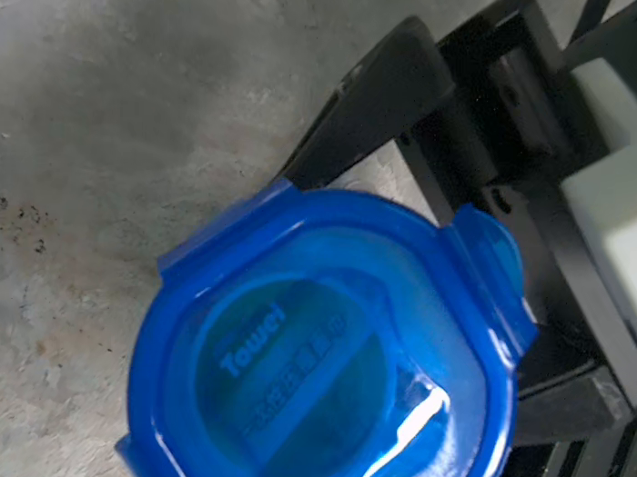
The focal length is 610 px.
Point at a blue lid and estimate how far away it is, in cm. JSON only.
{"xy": [334, 339], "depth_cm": 14.0}
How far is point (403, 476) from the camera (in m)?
0.142
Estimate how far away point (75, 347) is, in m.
0.258
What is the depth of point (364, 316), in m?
0.140
